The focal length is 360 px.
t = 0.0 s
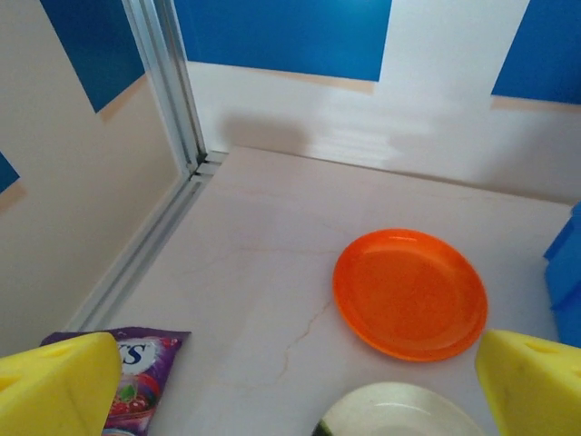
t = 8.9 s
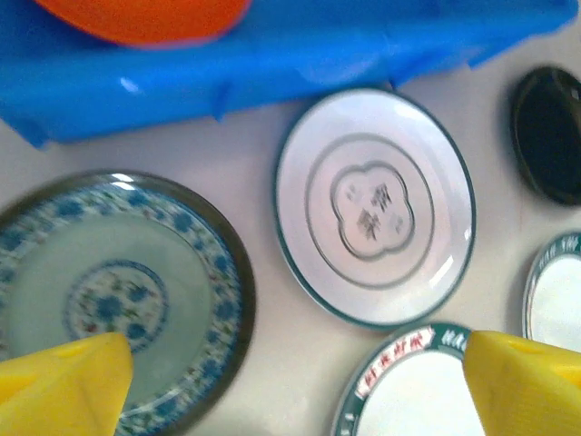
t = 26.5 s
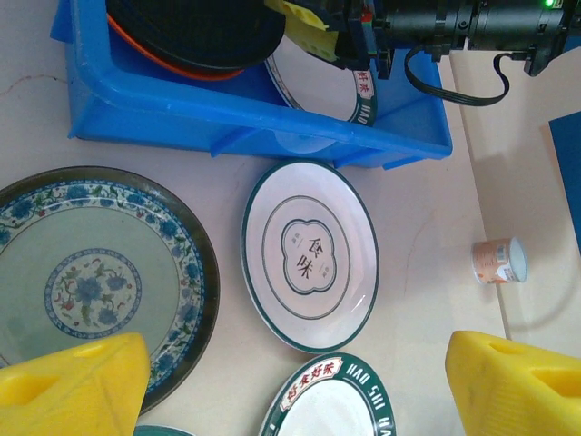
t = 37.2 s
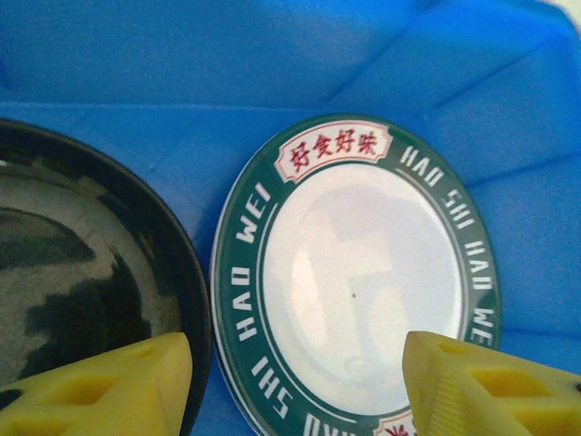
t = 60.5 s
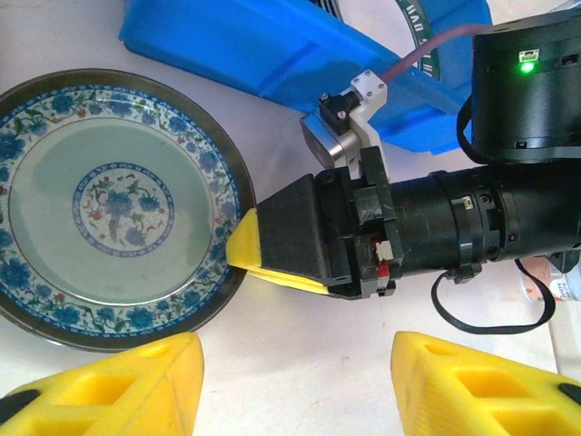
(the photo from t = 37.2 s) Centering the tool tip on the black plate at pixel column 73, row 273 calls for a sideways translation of eight centimetres to the left.
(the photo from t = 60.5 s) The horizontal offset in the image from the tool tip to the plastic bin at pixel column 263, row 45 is two centimetres to the left.
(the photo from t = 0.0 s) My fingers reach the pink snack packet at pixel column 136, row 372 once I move thirteen centimetres to the left, seventeen centimetres down and fourteen centimetres forward.
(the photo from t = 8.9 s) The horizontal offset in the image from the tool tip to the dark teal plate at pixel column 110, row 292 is ten centimetres to the left.
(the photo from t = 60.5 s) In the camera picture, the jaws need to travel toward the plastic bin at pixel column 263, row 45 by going up.
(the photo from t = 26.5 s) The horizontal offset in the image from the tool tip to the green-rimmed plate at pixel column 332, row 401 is four centimetres to the right.
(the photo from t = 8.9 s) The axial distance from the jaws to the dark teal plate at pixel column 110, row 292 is nine centimetres.
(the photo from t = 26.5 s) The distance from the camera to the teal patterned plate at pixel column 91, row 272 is twenty-two centimetres.
